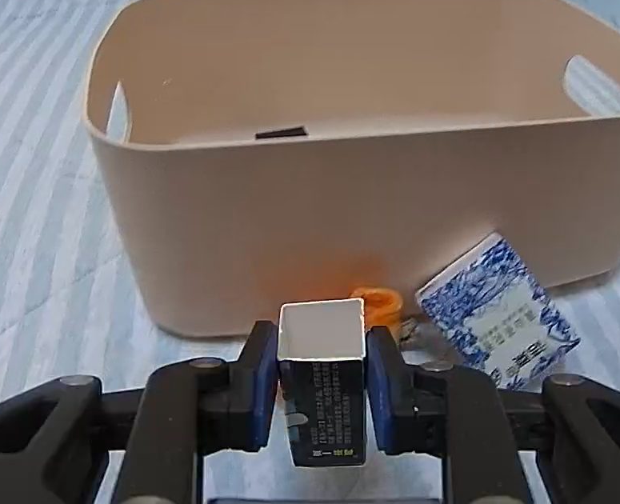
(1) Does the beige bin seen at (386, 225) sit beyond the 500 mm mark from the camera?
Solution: no
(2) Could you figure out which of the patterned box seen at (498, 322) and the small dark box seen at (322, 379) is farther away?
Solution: patterned box
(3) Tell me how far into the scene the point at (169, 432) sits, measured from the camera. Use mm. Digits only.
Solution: 81
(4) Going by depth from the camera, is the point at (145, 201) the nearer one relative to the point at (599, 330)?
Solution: yes
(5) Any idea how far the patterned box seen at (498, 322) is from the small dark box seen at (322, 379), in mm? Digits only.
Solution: 137
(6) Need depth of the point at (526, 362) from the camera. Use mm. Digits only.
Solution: 248
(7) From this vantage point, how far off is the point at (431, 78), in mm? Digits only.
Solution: 414
